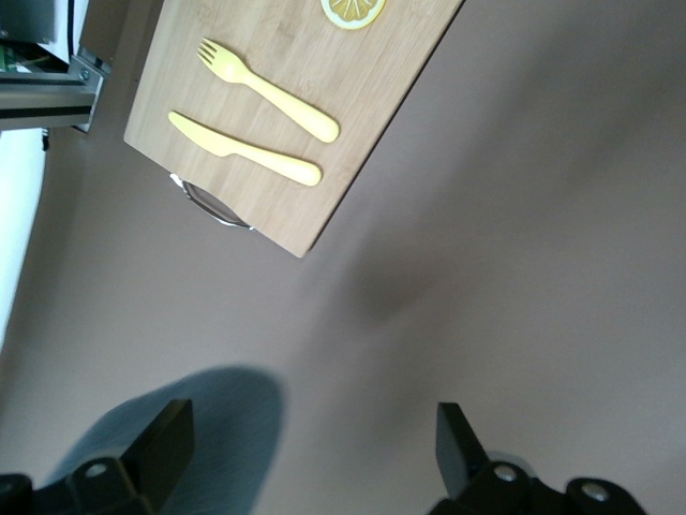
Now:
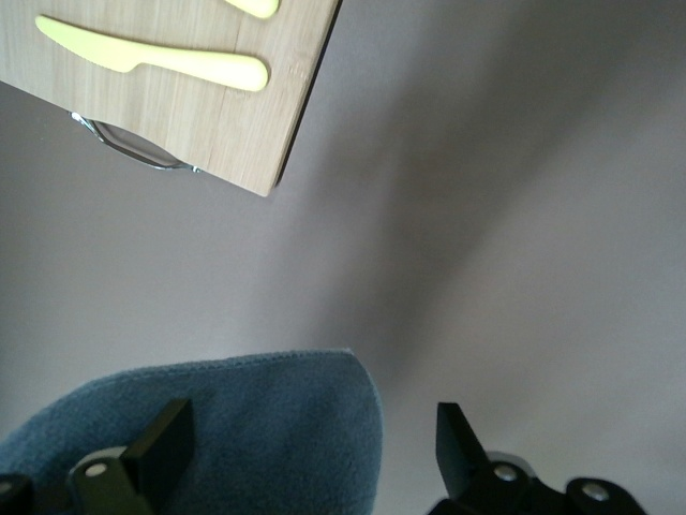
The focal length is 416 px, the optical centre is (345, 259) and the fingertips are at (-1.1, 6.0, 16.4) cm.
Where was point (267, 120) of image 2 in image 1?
[313, 206]
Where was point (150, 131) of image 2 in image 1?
[226, 196]
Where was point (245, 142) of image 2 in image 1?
[294, 217]
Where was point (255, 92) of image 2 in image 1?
[309, 186]
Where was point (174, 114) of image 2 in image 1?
[247, 189]
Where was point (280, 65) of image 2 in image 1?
[330, 173]
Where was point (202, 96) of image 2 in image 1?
[270, 181]
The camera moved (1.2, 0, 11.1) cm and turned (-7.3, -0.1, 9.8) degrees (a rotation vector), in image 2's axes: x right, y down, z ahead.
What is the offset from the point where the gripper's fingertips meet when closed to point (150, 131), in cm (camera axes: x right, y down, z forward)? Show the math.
In image 1: (226, 196)
Lens distortion: small
Without the rotation = (226, 196) rotated by (7.3, 0.1, -9.8) degrees = (210, 163)
Disparity in x = 210 - 150 = 60 px
Pixels from centre = 210 - 345 = -135 px
Depth = (focal length * move right - pixels from centre * move ahead) / disparity = (416 * 1.2 - (-135) * 11.1) / 60 = (499.2 - (-1498.5)) / 60 = 1997.7 / 60 = 33.3 cm
Right of the camera ~ -15.8 cm
Down from the camera ~ -10.3 cm
Offset = (right, down, depth) - fingertips = (-15.8, -10.3, 33.3) - (-1.1, 6.0, 16.4) = (-14.7, -16.3, 16.9) cm
Would closing now pinch that exact spot? no
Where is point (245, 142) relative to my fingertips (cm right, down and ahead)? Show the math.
In image 1: (294, 217)
Lens distortion: small
Without the rotation = (294, 217) rotated by (7.3, 0.1, -9.8) degrees = (283, 172)
Disparity in x = 283 - 245 = 38 px
Pixels from centre = 283 - 345 = -62 px
Depth = (focal length * move right - pixels from centre * move ahead) / disparity = (416 * 1.2 - (-62) * 11.1) / 38 = (499.2 - (-688.2)) / 38 = 1187.4 / 38 = 31.2 cm
Right of the camera = (x - centre x) * depth / focal length = (245 - 345) * 31.2 / 416 = -7.5 cm
Down from the camera = (y - centre y) * depth / focal length = (142 - 259) * 31.2 / 416 = -8.8 cm
Offset = (right, down, depth) - fingertips = (-7.5, -8.8, 31.2) - (-1.1, 6.0, 16.4) = (-6.4, -14.8, 14.8) cm
Would closing now pinch that exact spot? no
